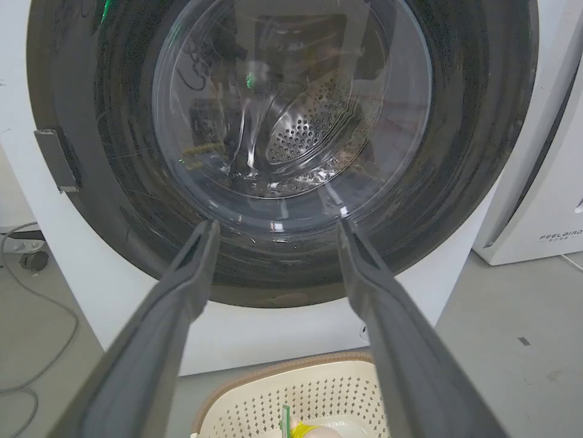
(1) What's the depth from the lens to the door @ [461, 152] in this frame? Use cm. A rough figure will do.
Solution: approximately 34 cm
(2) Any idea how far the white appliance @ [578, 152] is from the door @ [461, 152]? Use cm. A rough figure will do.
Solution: approximately 52 cm
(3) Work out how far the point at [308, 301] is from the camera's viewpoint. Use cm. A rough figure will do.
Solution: approximately 41 cm
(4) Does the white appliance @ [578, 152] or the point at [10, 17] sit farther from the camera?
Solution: the white appliance @ [578, 152]
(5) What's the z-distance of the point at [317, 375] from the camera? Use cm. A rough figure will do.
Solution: approximately 46 cm
